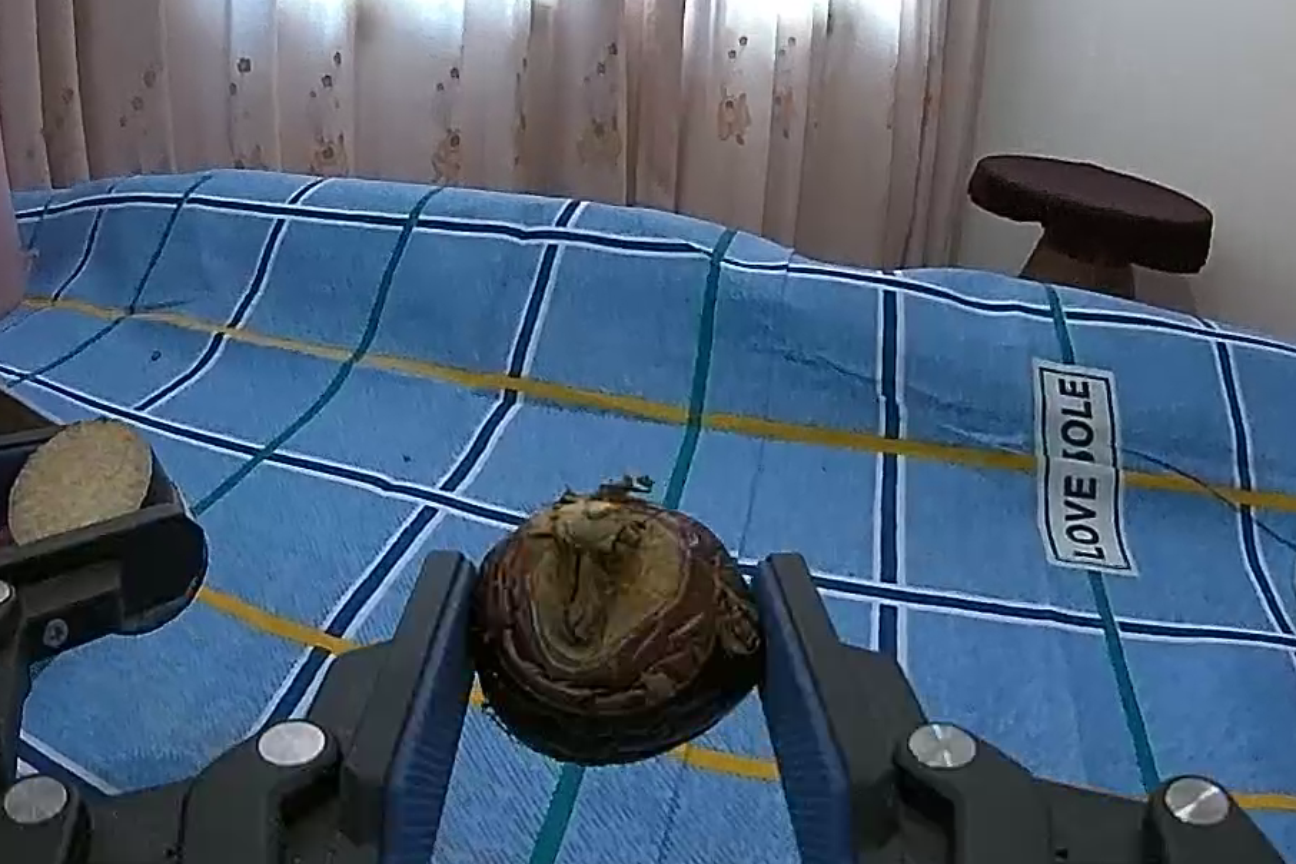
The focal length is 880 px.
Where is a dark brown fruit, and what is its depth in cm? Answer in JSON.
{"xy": [610, 620], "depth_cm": 10.3}
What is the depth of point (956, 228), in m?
2.329
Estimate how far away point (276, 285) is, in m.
0.421
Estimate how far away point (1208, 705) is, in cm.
20.0
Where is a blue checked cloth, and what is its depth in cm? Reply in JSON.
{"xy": [364, 375], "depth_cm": 37.3}
